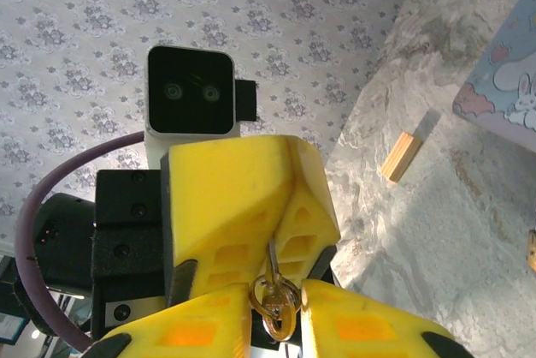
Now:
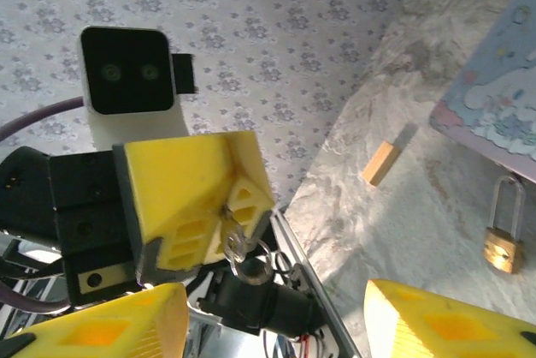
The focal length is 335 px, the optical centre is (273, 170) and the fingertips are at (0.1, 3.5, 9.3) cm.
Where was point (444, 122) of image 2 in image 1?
[471, 108]
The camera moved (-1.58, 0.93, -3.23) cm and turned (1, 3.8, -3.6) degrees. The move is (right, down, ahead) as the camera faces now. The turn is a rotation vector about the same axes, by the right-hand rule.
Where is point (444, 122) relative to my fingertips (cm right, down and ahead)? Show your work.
Same point in image 1: (471, 108)
Lens distortion: small
Without the rotation = (471, 108) rotated by (-1, -3.8, 3.6) degrees = (445, 128)
Shift in y = 128 − 122 = 6 px, too small to triangulate
Estimated depth ≈ 28.5 cm
Right of the camera ≈ 14.7 cm
Down from the camera ≈ -4.2 cm
Offset = (right, down, depth) − fingertips = (14.7, -4.2, 28.5) − (0.1, 3.5, 9.3) = (14.6, -7.7, 19.2) cm
Would closing now pinch that exact spot? no
